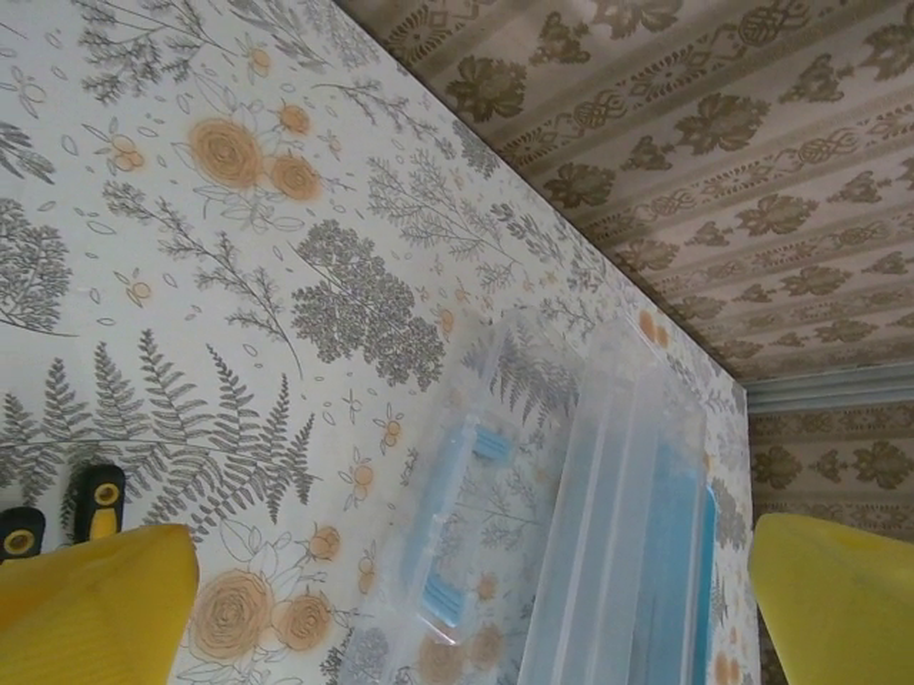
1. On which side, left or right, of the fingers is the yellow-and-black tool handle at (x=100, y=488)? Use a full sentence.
For alignment with the yellow-and-black tool handle at (x=100, y=488), the direction of travel is left.
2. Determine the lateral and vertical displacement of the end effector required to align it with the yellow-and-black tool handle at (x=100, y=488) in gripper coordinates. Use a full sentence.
To line the gripper up with the yellow-and-black tool handle at (x=100, y=488) in its own frame, it should move 14.6 centimeters to the left and 7.6 centimeters down.
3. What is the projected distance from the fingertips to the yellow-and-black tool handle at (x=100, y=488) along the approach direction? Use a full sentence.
The forward distance from the fingertips along the approach axis to the yellow-and-black tool handle at (x=100, y=488) is 10.3 centimeters.
